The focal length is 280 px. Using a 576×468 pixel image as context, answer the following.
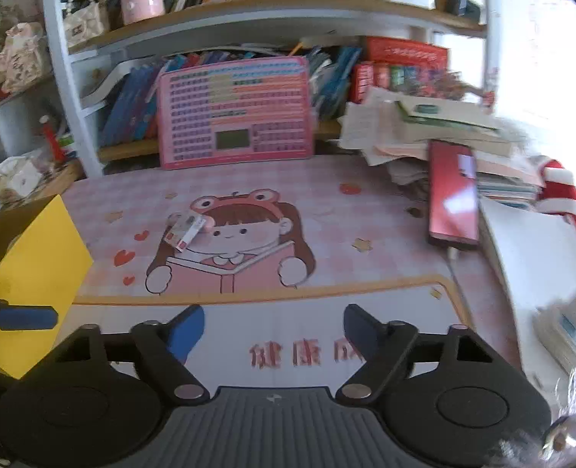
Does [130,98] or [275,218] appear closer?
[275,218]

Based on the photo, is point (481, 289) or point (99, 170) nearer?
point (481, 289)

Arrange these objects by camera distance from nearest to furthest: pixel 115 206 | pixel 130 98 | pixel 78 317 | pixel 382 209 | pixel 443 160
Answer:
pixel 78 317, pixel 443 160, pixel 382 209, pixel 115 206, pixel 130 98

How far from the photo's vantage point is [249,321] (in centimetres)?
27.1

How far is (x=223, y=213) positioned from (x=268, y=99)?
0.860ft

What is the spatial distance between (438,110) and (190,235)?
1.461 feet

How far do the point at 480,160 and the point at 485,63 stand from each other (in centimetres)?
31.3

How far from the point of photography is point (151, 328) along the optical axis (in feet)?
0.290

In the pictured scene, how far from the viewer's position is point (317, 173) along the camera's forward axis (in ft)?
1.656

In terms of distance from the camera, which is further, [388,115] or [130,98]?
[130,98]

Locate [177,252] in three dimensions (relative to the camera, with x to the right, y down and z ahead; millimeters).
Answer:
(-145, 24, 355)

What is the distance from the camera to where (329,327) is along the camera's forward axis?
262 millimetres

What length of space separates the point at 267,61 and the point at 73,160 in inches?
21.96

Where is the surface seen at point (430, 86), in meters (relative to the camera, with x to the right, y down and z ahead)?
(0.326, -0.332, 0.524)

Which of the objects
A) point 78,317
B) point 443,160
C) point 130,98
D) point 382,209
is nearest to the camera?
point 78,317

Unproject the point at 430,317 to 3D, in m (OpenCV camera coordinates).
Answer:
(0.149, 0.086, 0.261)

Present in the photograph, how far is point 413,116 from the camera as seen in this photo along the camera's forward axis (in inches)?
15.51

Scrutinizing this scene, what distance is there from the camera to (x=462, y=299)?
274mm

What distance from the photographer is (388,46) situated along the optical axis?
52.1 centimetres

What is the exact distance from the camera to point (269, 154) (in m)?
0.550

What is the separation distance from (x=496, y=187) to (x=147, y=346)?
49.6 centimetres

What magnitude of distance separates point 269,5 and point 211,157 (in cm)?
33.5

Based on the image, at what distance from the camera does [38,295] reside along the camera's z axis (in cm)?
22.0
